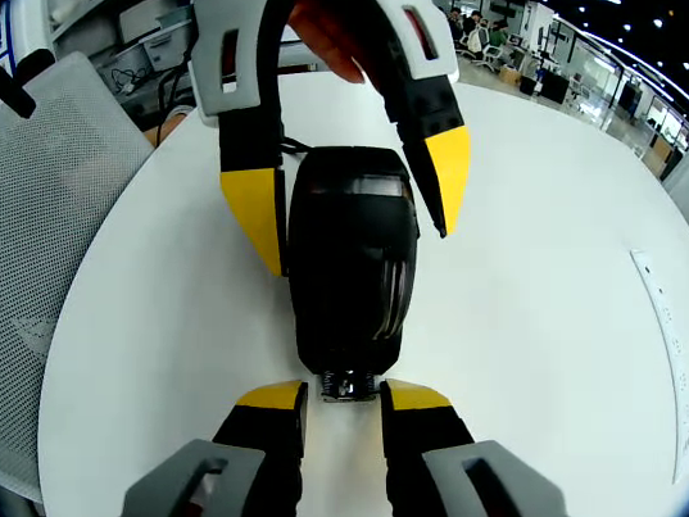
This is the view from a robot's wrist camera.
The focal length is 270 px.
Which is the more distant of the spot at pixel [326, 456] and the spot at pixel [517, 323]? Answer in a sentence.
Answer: The spot at pixel [517, 323] is the farther one.
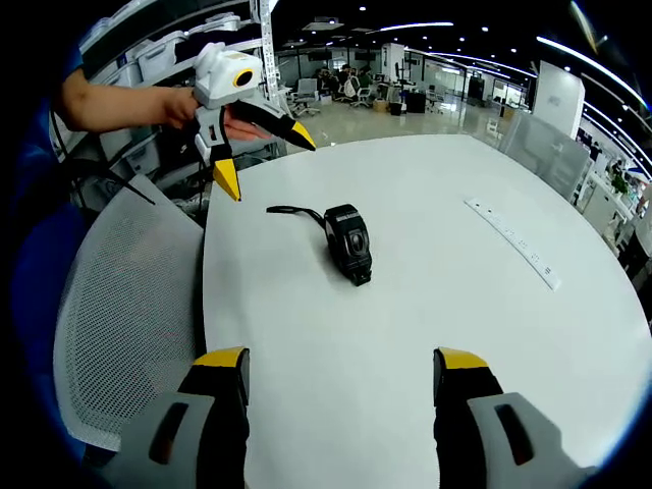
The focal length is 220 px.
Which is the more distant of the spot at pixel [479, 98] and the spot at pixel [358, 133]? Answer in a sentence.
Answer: The spot at pixel [479, 98] is the farther one.
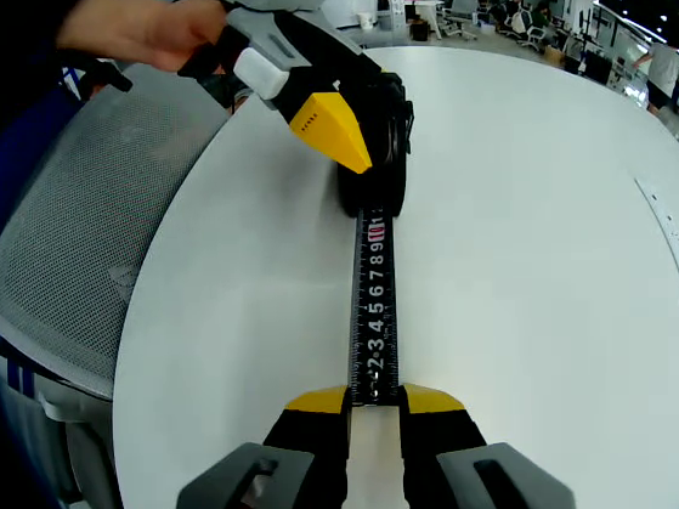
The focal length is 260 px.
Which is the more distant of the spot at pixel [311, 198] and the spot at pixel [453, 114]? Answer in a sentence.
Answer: The spot at pixel [453, 114] is the farther one.
